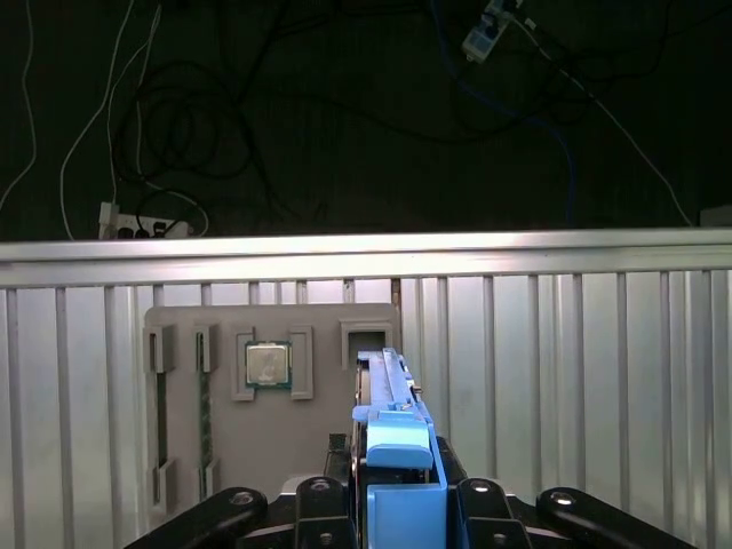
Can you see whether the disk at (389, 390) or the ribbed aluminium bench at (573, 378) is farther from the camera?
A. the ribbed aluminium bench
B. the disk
A. the ribbed aluminium bench
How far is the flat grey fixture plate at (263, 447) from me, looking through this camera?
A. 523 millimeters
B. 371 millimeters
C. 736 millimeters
B. 371 millimeters
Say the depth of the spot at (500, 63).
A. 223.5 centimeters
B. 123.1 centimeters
B. 123.1 centimeters
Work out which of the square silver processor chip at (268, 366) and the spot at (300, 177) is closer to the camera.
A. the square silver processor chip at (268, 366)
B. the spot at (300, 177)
A. the square silver processor chip at (268, 366)
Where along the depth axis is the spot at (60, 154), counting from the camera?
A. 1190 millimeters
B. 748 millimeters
A. 1190 millimeters
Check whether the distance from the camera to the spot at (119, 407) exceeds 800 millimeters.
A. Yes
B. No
B. No
